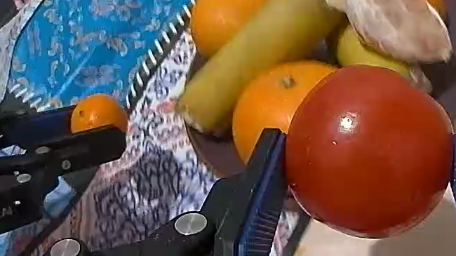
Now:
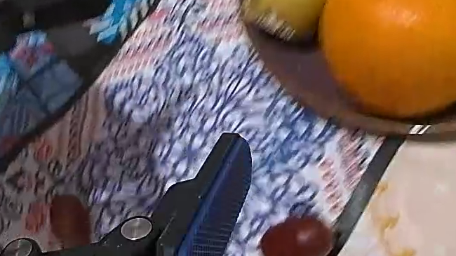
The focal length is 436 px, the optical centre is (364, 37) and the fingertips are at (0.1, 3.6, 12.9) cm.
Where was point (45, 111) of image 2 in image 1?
[49, 217]
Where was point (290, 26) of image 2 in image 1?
[216, 129]
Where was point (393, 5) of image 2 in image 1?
[277, 108]
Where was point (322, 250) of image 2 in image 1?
out of view
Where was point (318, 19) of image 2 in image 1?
[230, 123]
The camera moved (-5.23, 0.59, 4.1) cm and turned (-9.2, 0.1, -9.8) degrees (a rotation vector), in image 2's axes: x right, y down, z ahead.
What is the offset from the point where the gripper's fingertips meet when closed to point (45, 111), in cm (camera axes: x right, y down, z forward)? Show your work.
Same point in image 1: (49, 217)
Lens distortion: too large to triangulate
Depth: about 19.8 cm
Right of the camera: about -18.4 cm
Down from the camera: about 4.3 cm
From the fingertips = (right, down, depth) - fingertips = (-18.4, 4.3, 19.8) - (0.1, 3.6, 12.9) = (-18.5, 0.7, 6.9) cm
If I closed now, would that point be between the fingertips? no
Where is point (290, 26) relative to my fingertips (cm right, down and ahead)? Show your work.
Same point in image 1: (216, 129)
Lens distortion: too large to triangulate
Depth: about 18.9 cm
Right of the camera = (x - centre x) * depth / focal length = (290 - 364) * 18.9 / 436 = -3.2 cm
Down from the camera = (y - centre y) * depth / focal length = (26 - 37) * 18.9 / 436 = -0.5 cm
From the fingertips = (right, down, depth) - fingertips = (-3.2, -0.5, 18.9) - (0.1, 3.6, 12.9) = (-3.3, -4.1, 6.0) cm
If I closed now, would that point be between the fingertips? no
